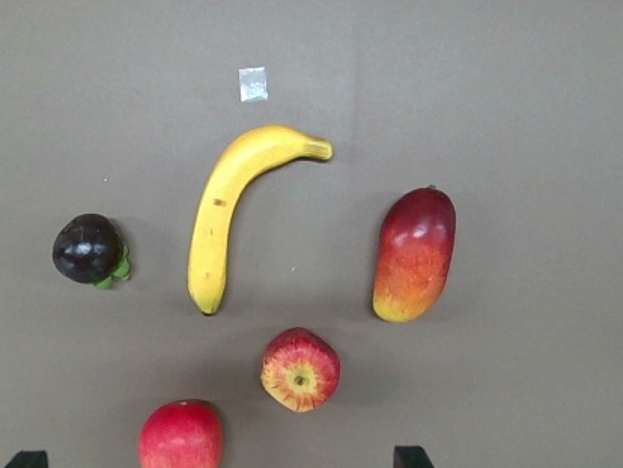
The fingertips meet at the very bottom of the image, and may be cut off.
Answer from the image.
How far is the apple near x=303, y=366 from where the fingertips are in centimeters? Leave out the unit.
33.4
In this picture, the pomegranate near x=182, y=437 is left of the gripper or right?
left
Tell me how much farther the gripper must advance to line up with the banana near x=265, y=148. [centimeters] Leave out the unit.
34.6
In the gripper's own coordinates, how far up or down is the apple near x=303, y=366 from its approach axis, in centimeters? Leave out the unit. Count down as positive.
7.2
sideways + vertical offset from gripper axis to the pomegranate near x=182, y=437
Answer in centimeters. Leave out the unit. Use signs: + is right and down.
[-5.9, 13.8]
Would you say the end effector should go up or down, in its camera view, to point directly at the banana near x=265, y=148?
up
